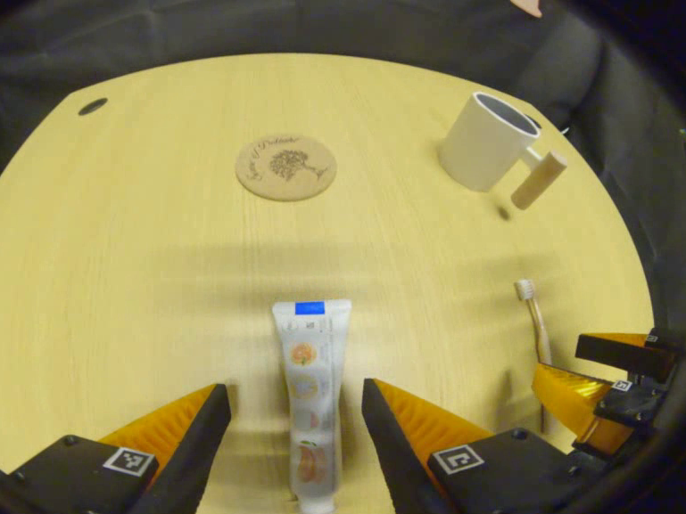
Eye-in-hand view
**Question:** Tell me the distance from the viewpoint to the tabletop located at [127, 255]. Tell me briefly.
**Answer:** In camera coordinates, the tabletop located at [127, 255] has a depth of 16.7 centimetres.

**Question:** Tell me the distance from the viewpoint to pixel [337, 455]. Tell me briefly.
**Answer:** In camera coordinates, pixel [337, 455] has a depth of 12.5 centimetres.

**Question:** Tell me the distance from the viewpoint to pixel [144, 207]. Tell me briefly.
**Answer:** In camera coordinates, pixel [144, 207] has a depth of 18.9 centimetres.

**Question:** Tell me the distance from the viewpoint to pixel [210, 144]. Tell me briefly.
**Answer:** In camera coordinates, pixel [210, 144] has a depth of 23.4 centimetres.

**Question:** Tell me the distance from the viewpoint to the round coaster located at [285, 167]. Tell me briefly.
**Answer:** In camera coordinates, the round coaster located at [285, 167] has a depth of 23.1 centimetres.

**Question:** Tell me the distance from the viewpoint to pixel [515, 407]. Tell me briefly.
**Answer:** In camera coordinates, pixel [515, 407] has a depth of 17.8 centimetres.

